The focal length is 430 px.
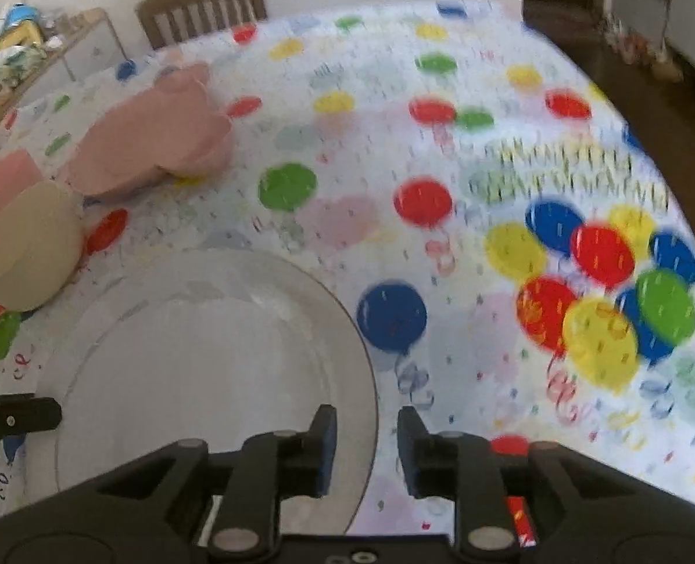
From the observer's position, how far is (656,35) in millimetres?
1735

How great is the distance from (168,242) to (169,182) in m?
0.08

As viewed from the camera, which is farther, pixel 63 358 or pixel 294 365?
pixel 63 358

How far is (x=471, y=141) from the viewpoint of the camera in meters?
0.32

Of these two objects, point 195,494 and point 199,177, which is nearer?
point 195,494

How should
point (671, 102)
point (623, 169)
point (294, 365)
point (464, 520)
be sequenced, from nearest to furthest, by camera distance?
1. point (464, 520)
2. point (294, 365)
3. point (623, 169)
4. point (671, 102)

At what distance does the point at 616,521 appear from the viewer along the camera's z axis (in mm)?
51

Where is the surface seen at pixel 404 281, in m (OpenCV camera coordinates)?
(0.033, -0.001, 0.251)

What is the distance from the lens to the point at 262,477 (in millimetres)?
74

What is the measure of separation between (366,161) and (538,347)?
189 millimetres

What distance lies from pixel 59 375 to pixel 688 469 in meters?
0.35

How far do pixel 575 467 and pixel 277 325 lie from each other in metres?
0.15

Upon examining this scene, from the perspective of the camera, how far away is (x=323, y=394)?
6.74 inches

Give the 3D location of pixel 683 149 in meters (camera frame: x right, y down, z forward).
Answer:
(1.405, -0.597, 1.364)

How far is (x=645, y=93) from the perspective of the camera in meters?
1.63

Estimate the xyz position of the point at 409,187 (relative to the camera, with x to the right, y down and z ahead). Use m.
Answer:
(0.043, -0.067, 0.297)

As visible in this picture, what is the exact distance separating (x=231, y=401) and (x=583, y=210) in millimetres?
249

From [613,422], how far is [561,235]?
0.12 metres

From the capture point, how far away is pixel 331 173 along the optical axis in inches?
12.65

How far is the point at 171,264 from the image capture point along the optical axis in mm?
240

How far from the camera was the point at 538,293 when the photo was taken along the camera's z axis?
231 millimetres

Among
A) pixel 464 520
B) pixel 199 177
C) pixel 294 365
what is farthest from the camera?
pixel 199 177

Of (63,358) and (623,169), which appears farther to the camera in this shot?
(623,169)
